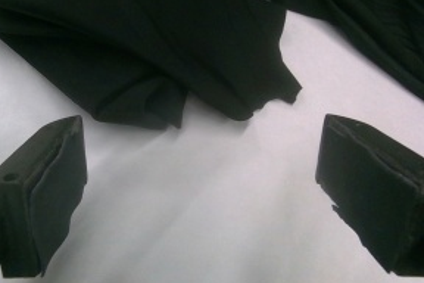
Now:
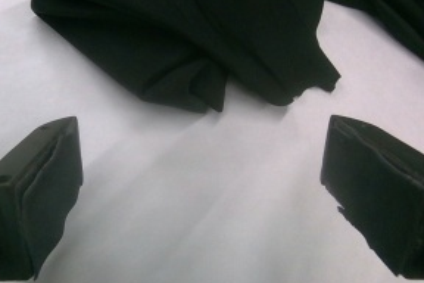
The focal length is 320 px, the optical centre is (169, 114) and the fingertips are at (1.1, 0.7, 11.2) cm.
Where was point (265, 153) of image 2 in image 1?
[226, 168]
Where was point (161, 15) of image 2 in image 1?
[116, 32]
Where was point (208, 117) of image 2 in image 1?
[167, 133]
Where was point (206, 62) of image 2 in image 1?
[163, 80]
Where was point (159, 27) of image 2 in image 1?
[115, 44]
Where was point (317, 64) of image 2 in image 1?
[278, 76]
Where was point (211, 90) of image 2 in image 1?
[169, 107]
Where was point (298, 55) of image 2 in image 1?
[259, 68]
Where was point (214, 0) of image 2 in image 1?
[171, 16]
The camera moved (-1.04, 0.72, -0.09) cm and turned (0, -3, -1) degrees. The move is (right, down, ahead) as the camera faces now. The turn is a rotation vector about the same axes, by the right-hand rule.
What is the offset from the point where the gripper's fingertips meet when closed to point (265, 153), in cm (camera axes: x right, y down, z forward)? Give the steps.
In image 1: (226, 168)
Lens distortion: small
Without the rotation = (226, 168) rotated by (0, 3, 1) degrees = (242, 170)
Shift in x = 242 - 265 = -23 px
Pixels from centre = 242 - 169 = 73 px
Depth = (focal length × move right - pixels from centre × move ahead) / shift = (320 × (-1.04) - 73 × (-0.09)) / (-23) = (-332.8 - (-6.57)) / (-23) = -326.23 / (-23) = 14.2 cm
Right of the camera = (x - centre x) × depth / focal length = (265 - 169) × 14.2 / 320 = 4.3 cm
Down from the camera = (y - centre y) × depth / focal length = (153 - 114) × 14.2 / 320 = 1.7 cm
From the fingertips = (right, down, depth) - fingertips = (4.3, 1.7, 14.2) - (1.1, 0.7, 11.2) = (3.2, 1.0, 3.0) cm
Between the fingers? no
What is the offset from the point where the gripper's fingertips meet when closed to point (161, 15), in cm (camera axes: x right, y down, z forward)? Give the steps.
In image 1: (116, 32)
Lens distortion: small
Without the rotation = (116, 32) rotated by (0, 3, 1) degrees = (135, 32)
Shift in x = 135 - 161 = -26 px
Pixels from centre = 135 - 169 = -34 px
Depth = (focal length × move right - pixels from centre × move ahead) / shift = (320 × (-1.04) - (-34) × (-0.09)) / (-26) = (-332.8 - 3.06) / (-26) = -335.86 / (-26) = 12.9 cm
Right of the camera = (x - centre x) × depth / focal length = (161 - 169) × 12.9 / 320 = -0.3 cm
Down from the camera = (y - centre y) × depth / focal length = (15 - 114) × 12.9 / 320 = -4.0 cm
From the fingertips = (right, down, depth) - fingertips = (-0.3, -4.0, 12.9) - (1.1, 0.7, 11.2) = (-1.4, -4.7, 1.7) cm
Between the fingers? no
